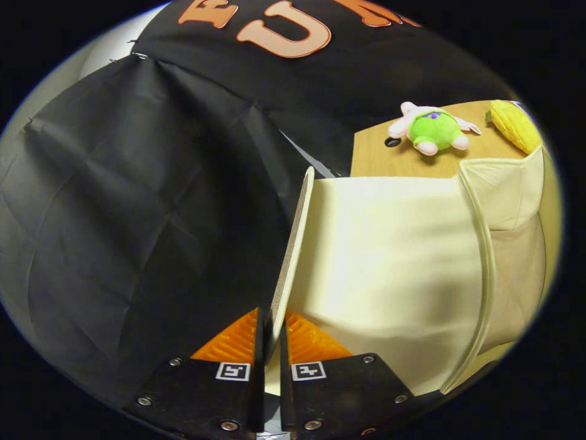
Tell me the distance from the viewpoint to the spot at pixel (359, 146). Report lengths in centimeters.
The spot at pixel (359, 146) sits about 60 centimeters away.
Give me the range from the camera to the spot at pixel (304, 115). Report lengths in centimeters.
Around 75 centimeters.
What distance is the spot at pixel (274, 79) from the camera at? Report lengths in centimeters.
I'd say 61 centimeters.
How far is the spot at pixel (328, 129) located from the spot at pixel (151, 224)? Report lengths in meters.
That's roughly 0.80 meters.
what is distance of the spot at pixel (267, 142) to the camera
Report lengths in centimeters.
Around 79 centimeters.
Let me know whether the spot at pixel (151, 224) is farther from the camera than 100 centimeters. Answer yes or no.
No
